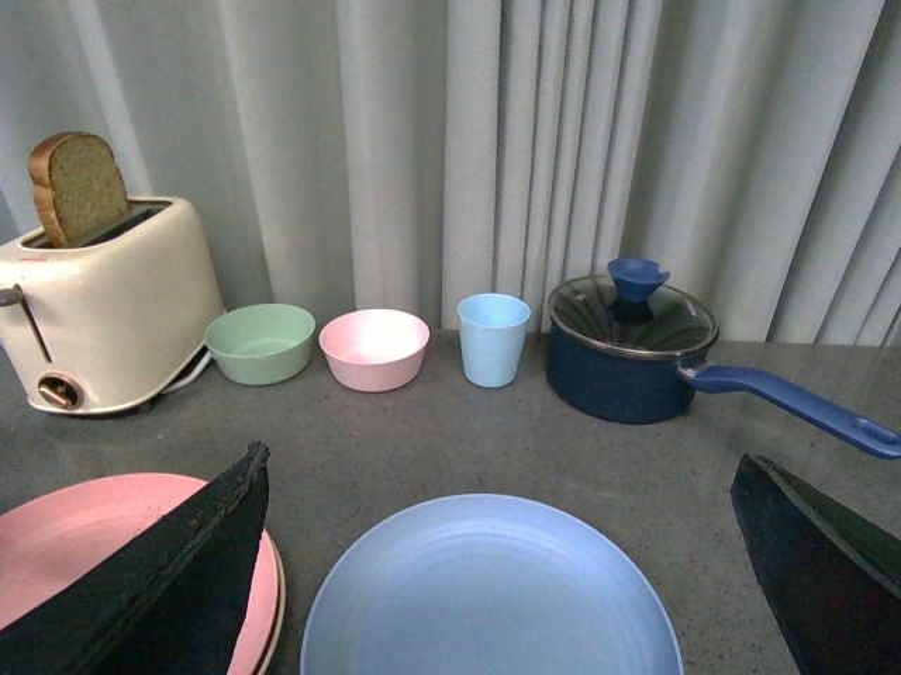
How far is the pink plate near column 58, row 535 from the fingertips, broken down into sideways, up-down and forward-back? 29.1 cm left, 24.9 cm down and 20.0 cm forward
